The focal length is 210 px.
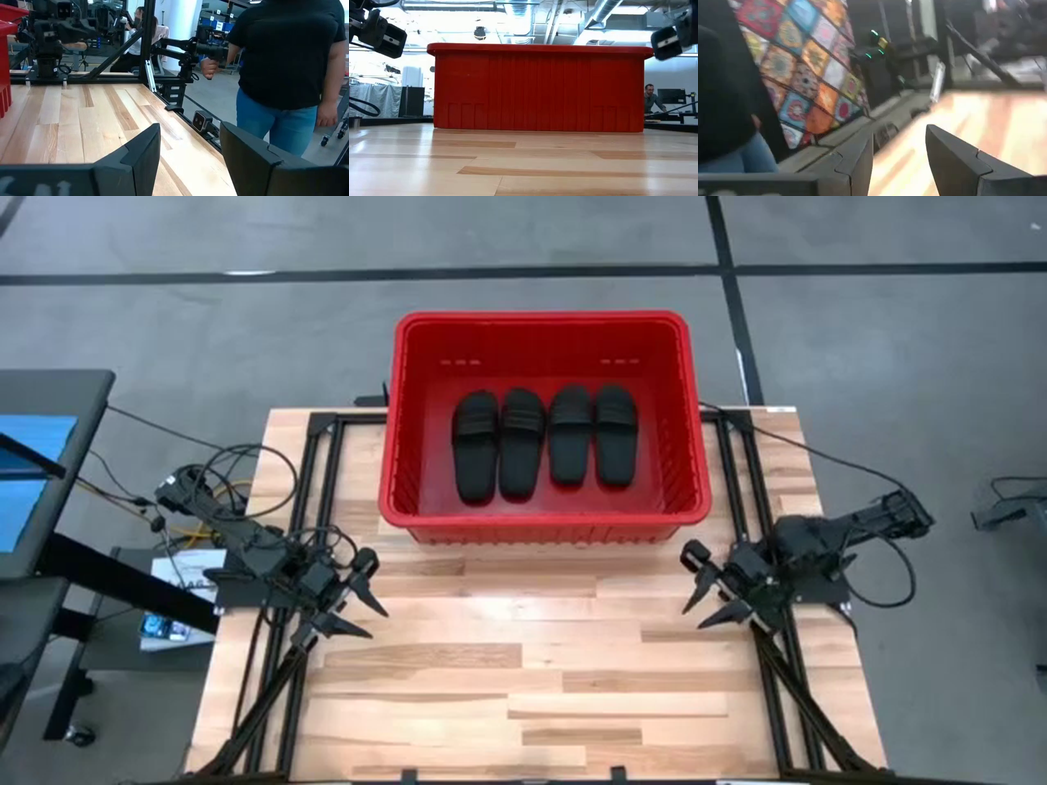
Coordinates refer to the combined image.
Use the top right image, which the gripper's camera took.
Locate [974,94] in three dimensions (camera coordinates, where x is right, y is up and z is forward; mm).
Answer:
(358, 10, 697)

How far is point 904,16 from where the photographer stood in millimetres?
3427

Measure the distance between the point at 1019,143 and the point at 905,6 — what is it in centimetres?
345.3

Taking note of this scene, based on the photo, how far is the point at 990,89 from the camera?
70.8 centimetres

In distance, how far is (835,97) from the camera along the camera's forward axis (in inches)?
99.36

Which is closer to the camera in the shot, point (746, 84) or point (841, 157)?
point (841, 157)

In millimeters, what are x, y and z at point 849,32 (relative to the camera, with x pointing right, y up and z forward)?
(-289, 863, 2663)

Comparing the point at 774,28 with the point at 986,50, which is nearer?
the point at 986,50

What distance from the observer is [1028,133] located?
0.42 meters

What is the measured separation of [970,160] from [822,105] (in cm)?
240.9

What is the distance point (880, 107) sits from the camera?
3.25 meters

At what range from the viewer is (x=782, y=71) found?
2061 mm

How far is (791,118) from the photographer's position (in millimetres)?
2161

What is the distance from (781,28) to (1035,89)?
2093mm

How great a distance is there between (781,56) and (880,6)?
66.71 inches

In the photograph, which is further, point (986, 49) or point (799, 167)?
point (799, 167)

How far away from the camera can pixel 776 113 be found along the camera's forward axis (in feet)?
6.75

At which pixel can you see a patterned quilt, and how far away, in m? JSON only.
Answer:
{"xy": [798, 64], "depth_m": 2.165}
